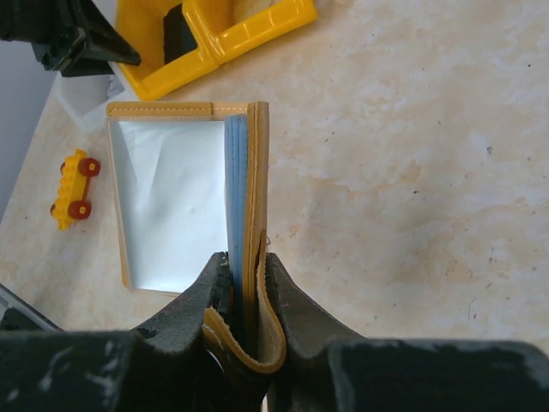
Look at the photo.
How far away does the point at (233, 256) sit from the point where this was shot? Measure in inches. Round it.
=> 4in
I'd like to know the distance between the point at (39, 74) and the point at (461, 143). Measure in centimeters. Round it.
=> 77cm
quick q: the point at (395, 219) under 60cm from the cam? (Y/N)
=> Y
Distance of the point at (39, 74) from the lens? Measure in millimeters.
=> 708mm
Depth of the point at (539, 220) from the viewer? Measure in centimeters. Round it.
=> 26cm
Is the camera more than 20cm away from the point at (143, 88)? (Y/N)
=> Y
